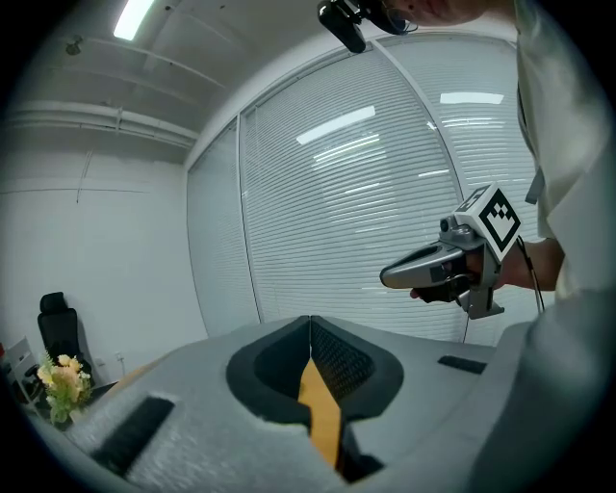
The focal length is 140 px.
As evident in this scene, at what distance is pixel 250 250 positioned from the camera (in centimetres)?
86.4

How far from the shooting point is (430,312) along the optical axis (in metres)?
0.44

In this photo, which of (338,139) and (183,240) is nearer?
(338,139)

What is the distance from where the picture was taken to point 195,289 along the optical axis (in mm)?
1384

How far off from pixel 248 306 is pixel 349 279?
2.345 ft

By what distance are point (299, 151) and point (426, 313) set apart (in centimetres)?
93.0

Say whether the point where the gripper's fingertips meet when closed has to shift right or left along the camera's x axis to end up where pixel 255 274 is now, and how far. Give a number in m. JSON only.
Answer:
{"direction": "left", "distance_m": 0.338}

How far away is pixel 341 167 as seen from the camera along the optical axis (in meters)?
0.58

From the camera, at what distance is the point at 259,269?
2.781ft

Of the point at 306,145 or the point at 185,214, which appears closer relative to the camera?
the point at 306,145

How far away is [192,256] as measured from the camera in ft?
4.38

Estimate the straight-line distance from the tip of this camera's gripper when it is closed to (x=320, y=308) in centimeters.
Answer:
61.8

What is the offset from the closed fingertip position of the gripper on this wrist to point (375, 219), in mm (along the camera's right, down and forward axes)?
(253, -157, 420)

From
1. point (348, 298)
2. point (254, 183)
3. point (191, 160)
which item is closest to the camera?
point (348, 298)

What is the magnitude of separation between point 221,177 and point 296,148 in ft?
2.27

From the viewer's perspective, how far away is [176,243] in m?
1.33

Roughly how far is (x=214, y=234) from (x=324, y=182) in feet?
3.18

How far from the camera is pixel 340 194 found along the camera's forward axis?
1.936 ft

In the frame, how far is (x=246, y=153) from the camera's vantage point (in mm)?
852

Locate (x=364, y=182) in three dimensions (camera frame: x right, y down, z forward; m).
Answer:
(0.225, -0.255, 0.538)

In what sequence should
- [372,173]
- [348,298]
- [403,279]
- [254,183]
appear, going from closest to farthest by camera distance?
[403,279] < [372,173] < [348,298] < [254,183]

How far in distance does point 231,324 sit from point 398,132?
1.64 metres

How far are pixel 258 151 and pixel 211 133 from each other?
897 millimetres

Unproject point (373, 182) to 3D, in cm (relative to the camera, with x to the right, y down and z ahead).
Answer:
(25.9, -25.1, 52.0)

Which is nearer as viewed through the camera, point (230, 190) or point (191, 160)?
point (230, 190)

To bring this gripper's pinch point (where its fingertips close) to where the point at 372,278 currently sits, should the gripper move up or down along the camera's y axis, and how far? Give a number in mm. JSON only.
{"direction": "down", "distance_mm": 80}

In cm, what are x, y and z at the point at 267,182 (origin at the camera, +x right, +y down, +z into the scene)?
(-23.7, -36.3, 77.7)
